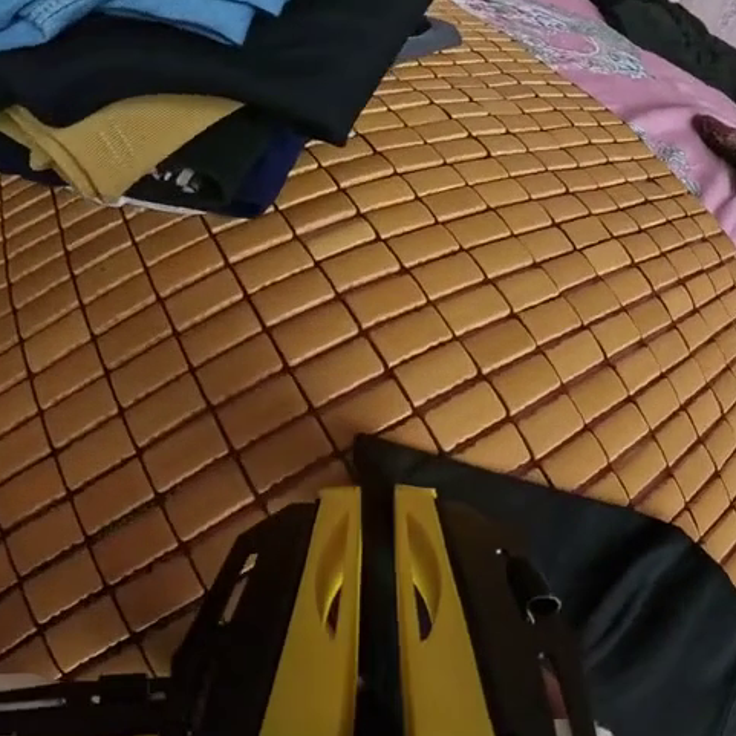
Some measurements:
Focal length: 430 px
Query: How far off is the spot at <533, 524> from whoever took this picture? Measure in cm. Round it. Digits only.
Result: 20
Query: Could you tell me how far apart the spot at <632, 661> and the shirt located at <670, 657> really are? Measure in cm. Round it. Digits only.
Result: 3
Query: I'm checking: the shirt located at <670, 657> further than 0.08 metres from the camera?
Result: Yes
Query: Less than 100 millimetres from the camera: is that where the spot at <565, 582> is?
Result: No
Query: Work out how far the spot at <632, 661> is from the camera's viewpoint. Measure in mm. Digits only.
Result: 166
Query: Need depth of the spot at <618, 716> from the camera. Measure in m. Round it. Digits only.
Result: 0.15
